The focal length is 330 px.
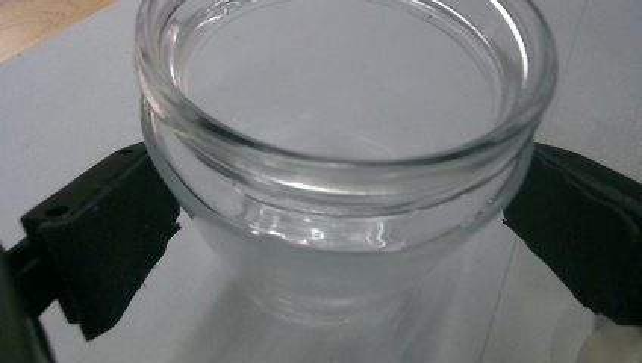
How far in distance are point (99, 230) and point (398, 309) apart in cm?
11.3

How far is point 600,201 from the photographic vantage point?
0.061 meters

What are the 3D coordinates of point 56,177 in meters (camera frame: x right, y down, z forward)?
(-0.129, -0.002, 0.159)

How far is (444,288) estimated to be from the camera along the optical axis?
14.0 centimetres

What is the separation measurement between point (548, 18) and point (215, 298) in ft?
1.025

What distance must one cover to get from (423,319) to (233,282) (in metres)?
0.079

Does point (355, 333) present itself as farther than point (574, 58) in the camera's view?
No

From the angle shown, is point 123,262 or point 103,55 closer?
point 123,262

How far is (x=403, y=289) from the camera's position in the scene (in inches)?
5.38

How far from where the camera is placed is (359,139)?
0.568ft

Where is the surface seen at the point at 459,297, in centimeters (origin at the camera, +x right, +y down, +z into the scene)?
(5.9, 4.9, 13.9)

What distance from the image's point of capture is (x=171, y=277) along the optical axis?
137 millimetres

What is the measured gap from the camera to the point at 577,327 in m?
0.134

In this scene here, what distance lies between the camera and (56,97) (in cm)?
18.7

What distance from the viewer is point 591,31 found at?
254mm

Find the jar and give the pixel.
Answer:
(341, 188)

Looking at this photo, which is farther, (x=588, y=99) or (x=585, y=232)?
(x=588, y=99)
